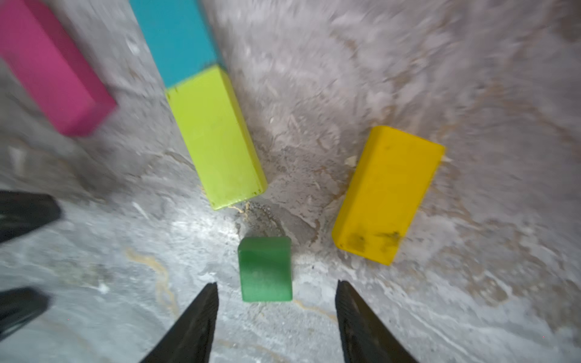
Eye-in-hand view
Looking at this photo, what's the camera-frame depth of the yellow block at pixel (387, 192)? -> The estimated depth of the yellow block at pixel (387, 192) from the camera is 9.9 centimetres.
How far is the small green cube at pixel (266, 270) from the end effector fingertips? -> The small green cube at pixel (266, 270) is located 1.6 centimetres from the end effector's fingertips.
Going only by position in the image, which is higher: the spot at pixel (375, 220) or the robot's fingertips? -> The spot at pixel (375, 220) is higher in the image.
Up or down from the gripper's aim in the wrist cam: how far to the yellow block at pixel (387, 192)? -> The vertical component of the yellow block at pixel (387, 192)'s offset from the gripper axis, in the wrist image, is 3.8 centimetres up.
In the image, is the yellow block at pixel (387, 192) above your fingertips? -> Yes.
